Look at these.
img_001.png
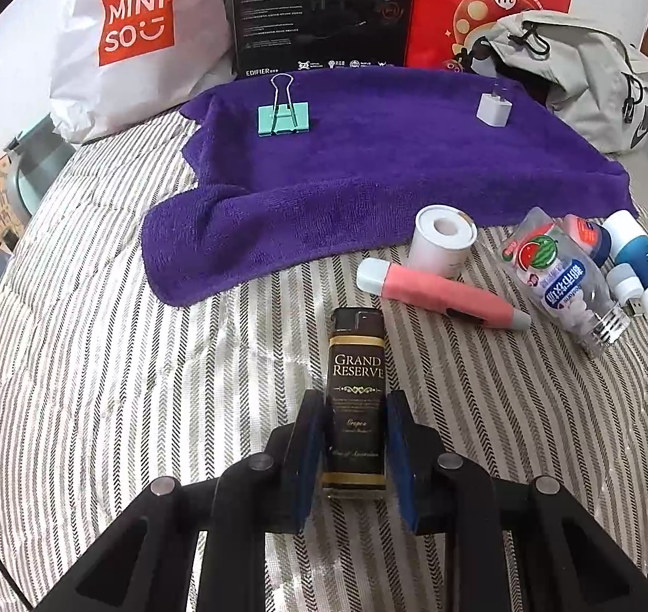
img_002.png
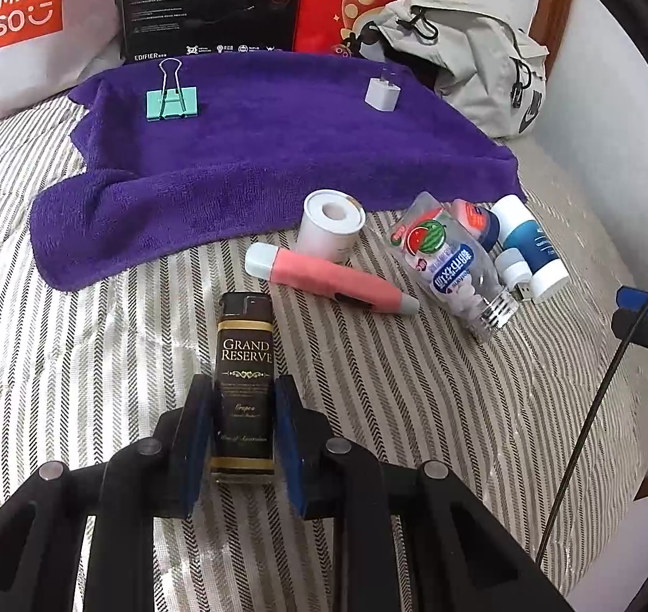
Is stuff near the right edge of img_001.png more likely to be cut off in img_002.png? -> No
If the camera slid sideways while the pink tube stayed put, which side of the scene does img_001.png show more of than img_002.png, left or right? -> Left
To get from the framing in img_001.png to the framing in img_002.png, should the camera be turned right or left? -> Right
